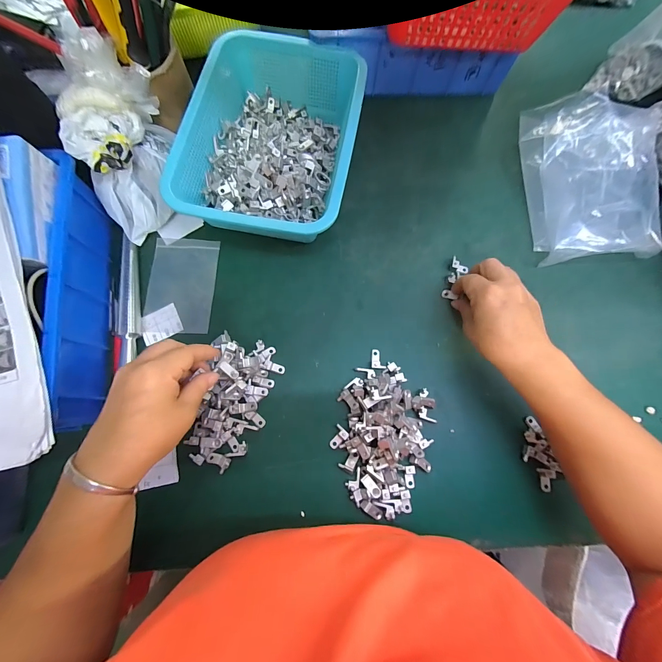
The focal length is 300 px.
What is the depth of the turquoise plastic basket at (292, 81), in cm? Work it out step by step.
Endpoints: (289, 35), (241, 231)
True size ≈ 25.2 cm
Apparent size = √((289 - 241)² + (231 - 35)²) = 202 px
Depth = focal length · true size / apparent size = 300 · 25.2 / 202 = 37.4 cm
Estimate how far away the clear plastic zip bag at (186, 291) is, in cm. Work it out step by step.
Endpoints: (192, 239), (178, 333)
True size ≈ 11.6 cm
Apparent size = √((192 - 178)² + (333 - 239)²) = 95 px
Depth = focal length · true size / apparent size = 300 · 11.6 / 95 = 36.6 cm
